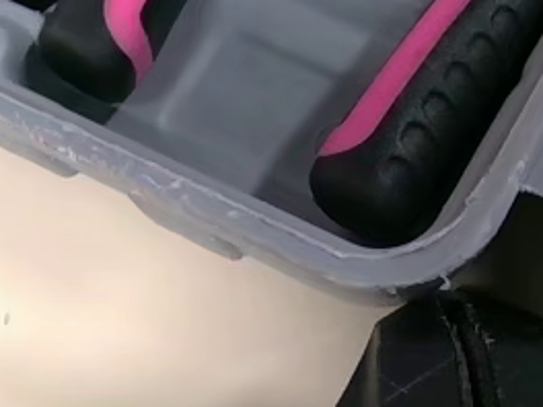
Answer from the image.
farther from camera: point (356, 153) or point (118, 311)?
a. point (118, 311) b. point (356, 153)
a.
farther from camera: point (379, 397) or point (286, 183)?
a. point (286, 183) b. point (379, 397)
a.
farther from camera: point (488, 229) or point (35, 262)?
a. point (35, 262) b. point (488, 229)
a.
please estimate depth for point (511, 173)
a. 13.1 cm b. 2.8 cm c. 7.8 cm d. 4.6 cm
c.
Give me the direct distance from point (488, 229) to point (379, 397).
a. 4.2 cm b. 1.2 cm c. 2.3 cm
c.
